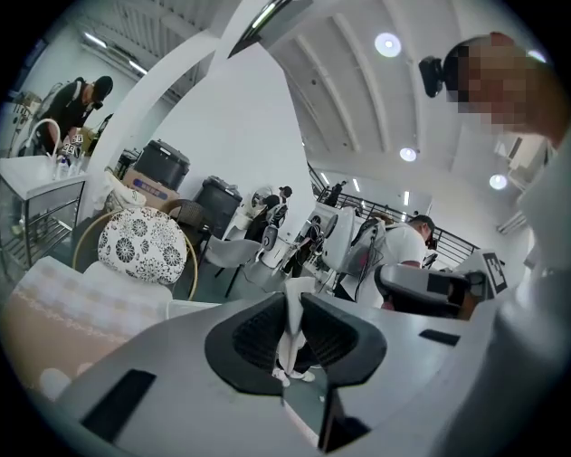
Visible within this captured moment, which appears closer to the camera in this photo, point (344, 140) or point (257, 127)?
point (257, 127)

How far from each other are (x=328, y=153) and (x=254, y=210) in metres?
6.374

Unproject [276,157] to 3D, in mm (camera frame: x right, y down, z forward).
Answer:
(-187, -1441, 2562)

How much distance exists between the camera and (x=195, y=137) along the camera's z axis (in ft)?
5.292

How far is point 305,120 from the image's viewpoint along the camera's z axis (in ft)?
18.367

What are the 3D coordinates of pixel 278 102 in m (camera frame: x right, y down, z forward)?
(-0.153, -2.397, 2.051)

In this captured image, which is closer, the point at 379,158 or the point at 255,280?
the point at 255,280

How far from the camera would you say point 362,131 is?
180.28 inches

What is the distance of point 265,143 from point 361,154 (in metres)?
5.564

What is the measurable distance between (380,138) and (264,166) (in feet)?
17.260

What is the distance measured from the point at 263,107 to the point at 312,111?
4.407 meters

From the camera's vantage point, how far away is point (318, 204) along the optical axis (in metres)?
5.974

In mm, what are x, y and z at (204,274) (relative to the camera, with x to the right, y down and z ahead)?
(-954, 546, 1446)

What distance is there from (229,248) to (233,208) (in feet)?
3.072

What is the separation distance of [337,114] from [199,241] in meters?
6.470

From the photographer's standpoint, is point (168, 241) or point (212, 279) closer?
point (168, 241)

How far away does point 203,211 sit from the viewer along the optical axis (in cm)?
140.3

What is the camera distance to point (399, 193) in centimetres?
530.2

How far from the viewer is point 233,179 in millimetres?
2247

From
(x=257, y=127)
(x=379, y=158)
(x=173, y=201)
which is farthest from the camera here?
(x=379, y=158)

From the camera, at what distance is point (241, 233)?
7.890ft

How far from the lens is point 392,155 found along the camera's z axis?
4599mm

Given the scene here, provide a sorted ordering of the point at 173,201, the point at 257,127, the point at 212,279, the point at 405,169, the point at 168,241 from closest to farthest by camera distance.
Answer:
1. the point at 168,241
2. the point at 173,201
3. the point at 212,279
4. the point at 257,127
5. the point at 405,169
